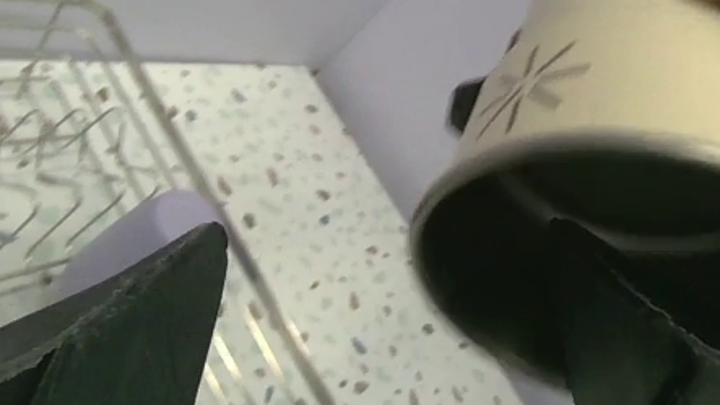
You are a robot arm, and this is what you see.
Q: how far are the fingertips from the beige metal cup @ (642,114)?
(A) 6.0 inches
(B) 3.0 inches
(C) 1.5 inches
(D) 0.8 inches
(B) 3.0 inches
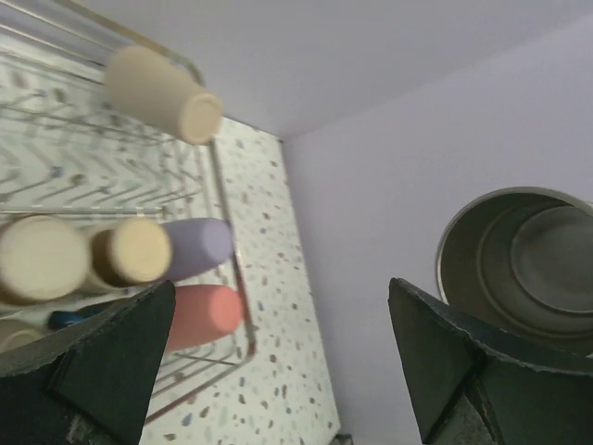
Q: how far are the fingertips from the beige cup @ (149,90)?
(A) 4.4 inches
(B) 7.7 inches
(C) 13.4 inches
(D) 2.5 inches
(C) 13.4 inches
